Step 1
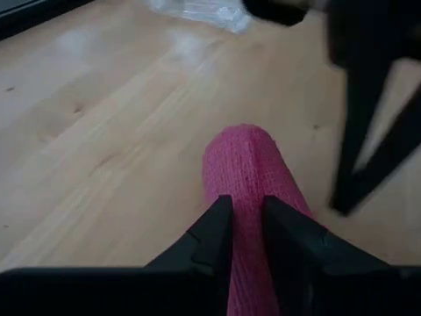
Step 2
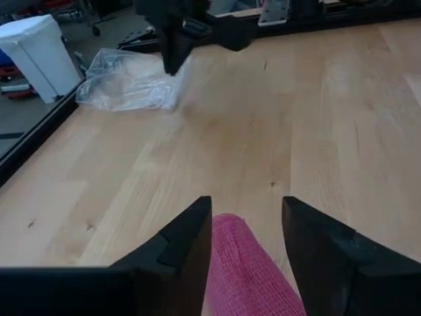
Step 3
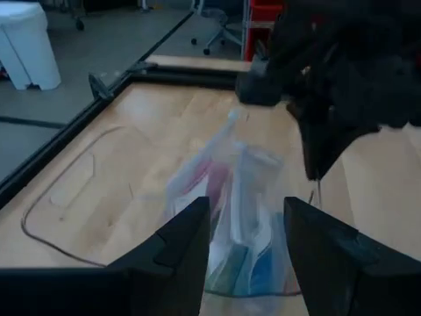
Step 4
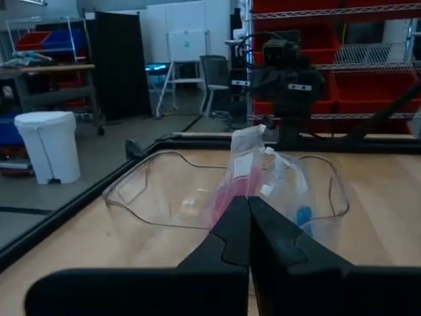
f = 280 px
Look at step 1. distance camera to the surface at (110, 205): 153 millimeters
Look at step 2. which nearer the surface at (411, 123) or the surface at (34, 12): the surface at (411, 123)
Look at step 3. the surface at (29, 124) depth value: 2013 millimeters
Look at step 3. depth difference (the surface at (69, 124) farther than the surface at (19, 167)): 92 millimeters
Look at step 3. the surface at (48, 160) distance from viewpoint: 470 millimeters
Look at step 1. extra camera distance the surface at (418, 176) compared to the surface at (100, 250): 24 millimeters
